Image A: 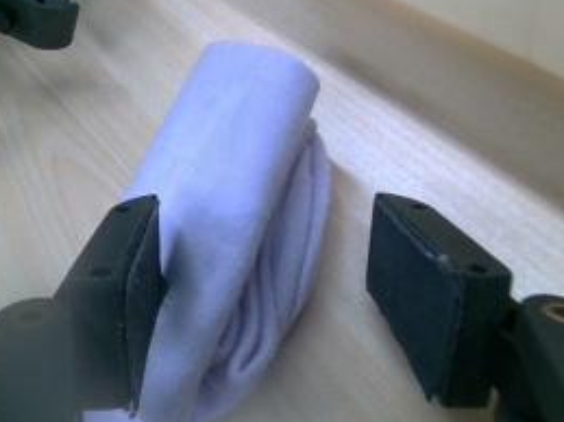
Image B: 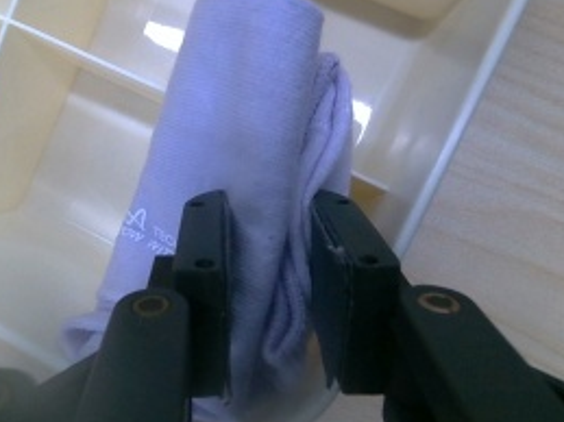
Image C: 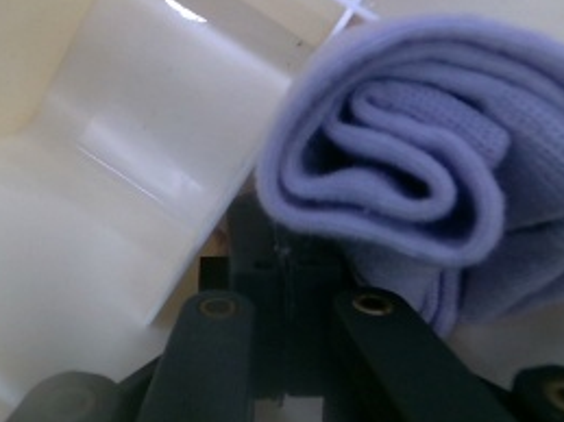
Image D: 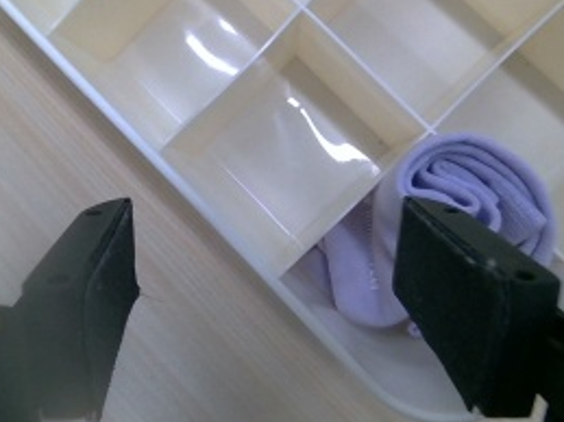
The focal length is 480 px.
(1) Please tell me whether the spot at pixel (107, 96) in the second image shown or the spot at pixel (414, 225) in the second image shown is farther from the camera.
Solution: the spot at pixel (107, 96) in the second image shown
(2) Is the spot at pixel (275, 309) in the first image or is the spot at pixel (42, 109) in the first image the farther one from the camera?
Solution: the spot at pixel (42, 109) in the first image
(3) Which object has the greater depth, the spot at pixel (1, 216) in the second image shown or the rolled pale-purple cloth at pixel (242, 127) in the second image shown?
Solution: the spot at pixel (1, 216) in the second image shown
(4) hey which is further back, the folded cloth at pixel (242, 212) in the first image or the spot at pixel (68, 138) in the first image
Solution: the spot at pixel (68, 138) in the first image
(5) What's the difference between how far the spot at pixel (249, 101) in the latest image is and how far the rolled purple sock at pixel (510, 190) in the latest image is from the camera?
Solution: 56 mm
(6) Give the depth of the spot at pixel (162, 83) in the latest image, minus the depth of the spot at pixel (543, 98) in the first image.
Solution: 81 mm
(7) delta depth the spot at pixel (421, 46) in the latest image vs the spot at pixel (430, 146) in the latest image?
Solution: 59 mm
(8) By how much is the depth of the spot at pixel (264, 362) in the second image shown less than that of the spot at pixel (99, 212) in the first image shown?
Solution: 60 mm
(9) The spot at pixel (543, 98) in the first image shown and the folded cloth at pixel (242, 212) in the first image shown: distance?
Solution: 79 mm
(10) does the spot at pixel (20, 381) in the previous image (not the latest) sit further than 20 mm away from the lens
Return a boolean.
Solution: true
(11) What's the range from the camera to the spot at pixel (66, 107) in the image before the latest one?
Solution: 123 mm
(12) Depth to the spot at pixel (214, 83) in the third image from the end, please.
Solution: 98 mm
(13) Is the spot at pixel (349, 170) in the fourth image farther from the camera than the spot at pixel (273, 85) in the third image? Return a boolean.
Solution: true
